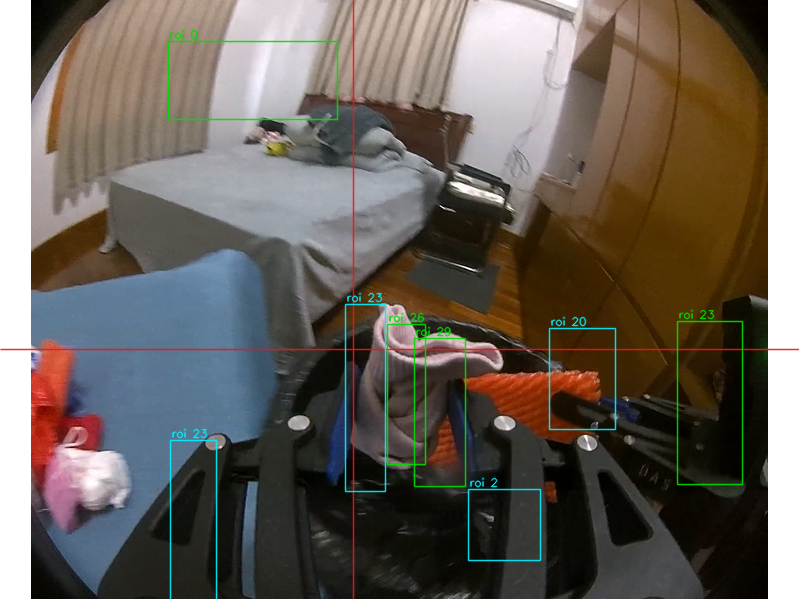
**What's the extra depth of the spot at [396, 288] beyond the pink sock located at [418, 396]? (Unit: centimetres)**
~130.8 centimetres.

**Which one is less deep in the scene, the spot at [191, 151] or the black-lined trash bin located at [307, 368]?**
The black-lined trash bin located at [307, 368].

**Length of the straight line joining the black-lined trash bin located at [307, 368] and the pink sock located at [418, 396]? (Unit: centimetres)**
~18.0 centimetres.

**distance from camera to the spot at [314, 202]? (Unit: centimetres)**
~82.5 centimetres.

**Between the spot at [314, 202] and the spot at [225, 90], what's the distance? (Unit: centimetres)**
~243.0 centimetres.

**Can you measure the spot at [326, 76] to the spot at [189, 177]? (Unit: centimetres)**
~206.4 centimetres.

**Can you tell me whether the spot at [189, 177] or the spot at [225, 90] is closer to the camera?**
The spot at [189, 177].

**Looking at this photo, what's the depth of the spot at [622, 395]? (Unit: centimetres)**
~42.8 centimetres.

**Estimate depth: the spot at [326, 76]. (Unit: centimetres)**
~208.9 centimetres.

